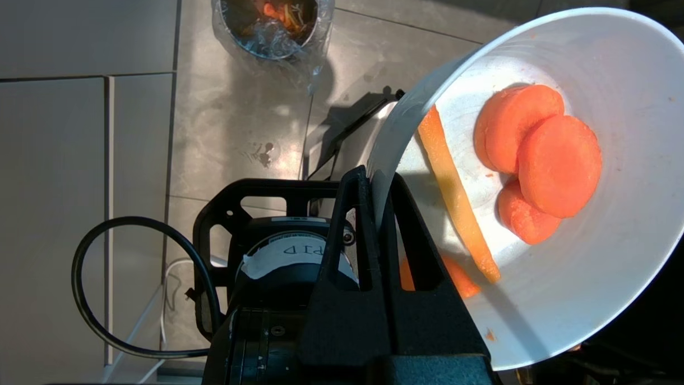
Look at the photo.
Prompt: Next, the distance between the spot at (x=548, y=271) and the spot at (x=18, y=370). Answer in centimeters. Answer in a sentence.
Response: The Euclidean distance from the spot at (x=548, y=271) to the spot at (x=18, y=370) measures 60.1cm.

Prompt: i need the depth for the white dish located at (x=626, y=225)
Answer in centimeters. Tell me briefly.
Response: The depth of the white dish located at (x=626, y=225) is 19.3cm.

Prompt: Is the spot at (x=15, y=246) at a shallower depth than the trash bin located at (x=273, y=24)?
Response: yes

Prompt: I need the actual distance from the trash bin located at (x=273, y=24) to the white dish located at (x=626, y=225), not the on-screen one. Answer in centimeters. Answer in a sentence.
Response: The actual distance between the trash bin located at (x=273, y=24) and the white dish located at (x=626, y=225) is close to 67.9cm.

